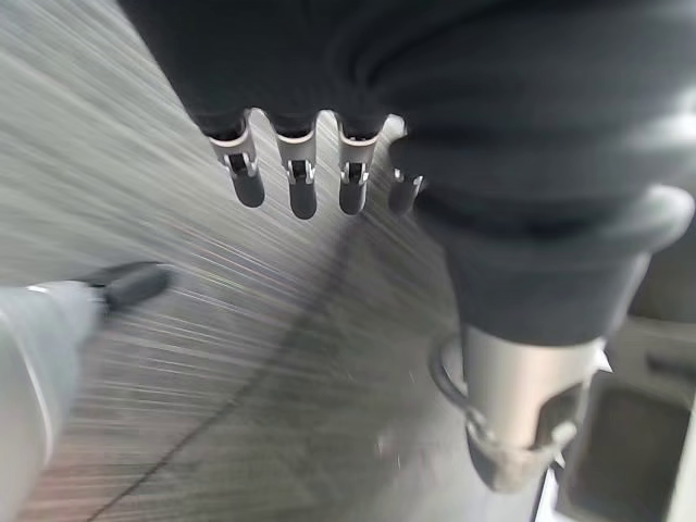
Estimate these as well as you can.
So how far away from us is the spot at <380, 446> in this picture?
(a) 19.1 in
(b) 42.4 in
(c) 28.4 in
b

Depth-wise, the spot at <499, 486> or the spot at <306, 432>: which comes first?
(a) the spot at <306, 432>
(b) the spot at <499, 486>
b

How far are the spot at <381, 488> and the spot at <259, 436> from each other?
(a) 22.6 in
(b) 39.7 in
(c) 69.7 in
a

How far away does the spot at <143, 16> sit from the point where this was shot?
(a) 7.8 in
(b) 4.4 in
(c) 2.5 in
c

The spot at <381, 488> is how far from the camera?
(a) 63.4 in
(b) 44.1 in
b

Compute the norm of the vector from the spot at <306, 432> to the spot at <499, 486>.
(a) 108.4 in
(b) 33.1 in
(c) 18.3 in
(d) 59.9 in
b

